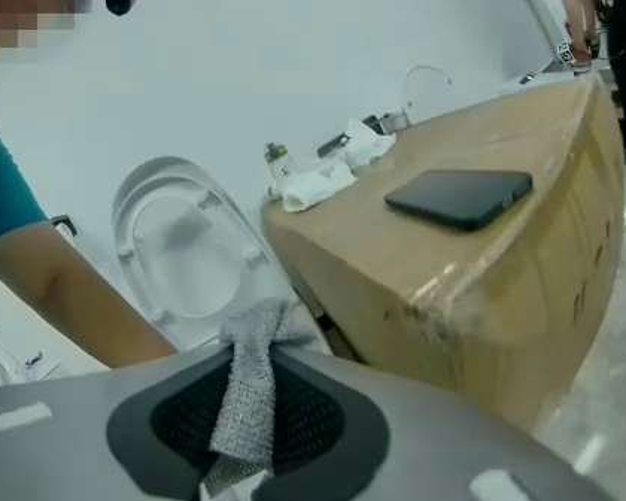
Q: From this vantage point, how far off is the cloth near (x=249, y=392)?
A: It's about 8.3 cm away.
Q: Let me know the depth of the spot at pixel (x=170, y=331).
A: Approximately 48.5 cm.
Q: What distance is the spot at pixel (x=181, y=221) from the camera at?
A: Somewhere near 52.5 cm.
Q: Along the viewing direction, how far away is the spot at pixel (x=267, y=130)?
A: Roughly 77.9 cm from the viewpoint.
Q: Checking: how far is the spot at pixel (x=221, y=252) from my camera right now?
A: Roughly 55.0 cm from the viewpoint.
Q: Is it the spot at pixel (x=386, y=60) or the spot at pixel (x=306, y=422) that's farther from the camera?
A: It's the spot at pixel (x=386, y=60).
